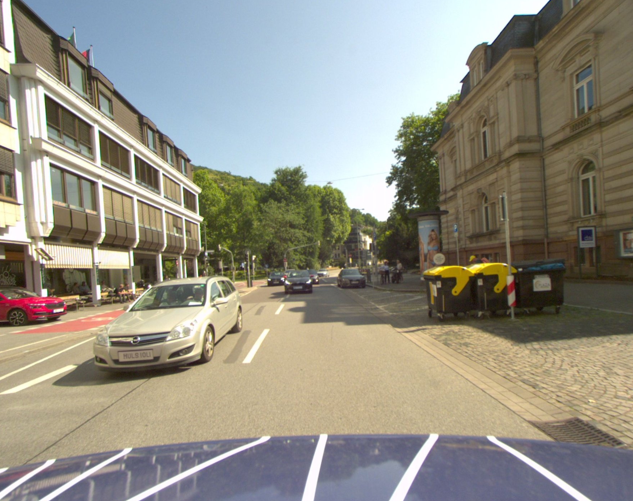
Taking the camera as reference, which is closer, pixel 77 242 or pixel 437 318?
pixel 437 318

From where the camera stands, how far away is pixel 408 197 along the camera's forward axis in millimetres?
42283

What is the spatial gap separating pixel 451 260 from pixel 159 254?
25.3 meters

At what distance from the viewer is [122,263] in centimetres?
2247

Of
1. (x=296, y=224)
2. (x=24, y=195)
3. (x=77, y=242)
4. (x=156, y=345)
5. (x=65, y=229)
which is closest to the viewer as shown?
(x=156, y=345)

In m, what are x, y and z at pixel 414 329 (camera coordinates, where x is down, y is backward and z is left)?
(2.08, -8.33, -2.56)

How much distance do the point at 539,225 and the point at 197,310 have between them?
18.0 m

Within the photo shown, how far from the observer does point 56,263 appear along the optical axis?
16.7 meters

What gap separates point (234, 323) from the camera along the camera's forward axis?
7790 mm

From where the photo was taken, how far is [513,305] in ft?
25.8

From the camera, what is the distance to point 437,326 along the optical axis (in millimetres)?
8587

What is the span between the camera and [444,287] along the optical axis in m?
8.31

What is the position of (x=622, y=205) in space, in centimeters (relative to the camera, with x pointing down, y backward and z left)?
(-178, -1299, -1235)

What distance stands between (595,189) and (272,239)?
55802 mm

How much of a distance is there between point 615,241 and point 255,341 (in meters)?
14.8

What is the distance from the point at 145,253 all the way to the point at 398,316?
22.0m

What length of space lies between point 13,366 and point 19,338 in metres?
4.14

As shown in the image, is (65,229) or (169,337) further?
(65,229)

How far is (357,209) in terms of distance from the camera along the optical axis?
63.5 m

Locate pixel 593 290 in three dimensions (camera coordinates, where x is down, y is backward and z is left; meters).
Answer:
(1.47, -11.68, -10.20)

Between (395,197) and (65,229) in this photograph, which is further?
(395,197)

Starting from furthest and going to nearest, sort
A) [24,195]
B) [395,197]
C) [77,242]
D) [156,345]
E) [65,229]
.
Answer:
[395,197]
[77,242]
[65,229]
[24,195]
[156,345]

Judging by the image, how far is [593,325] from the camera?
728 cm
